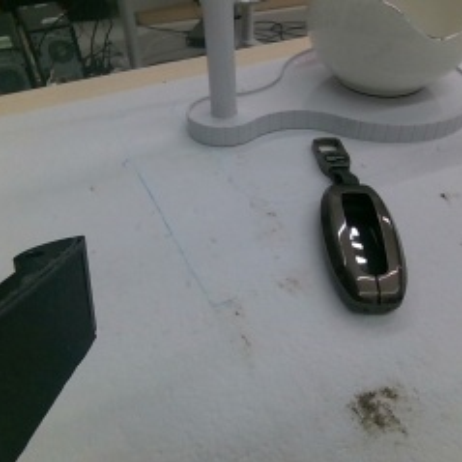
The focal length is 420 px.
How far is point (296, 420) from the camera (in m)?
0.169
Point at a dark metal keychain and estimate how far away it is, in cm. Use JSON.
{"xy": [362, 244], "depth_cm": 22.1}
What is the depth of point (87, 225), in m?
0.253
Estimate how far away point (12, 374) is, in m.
0.066
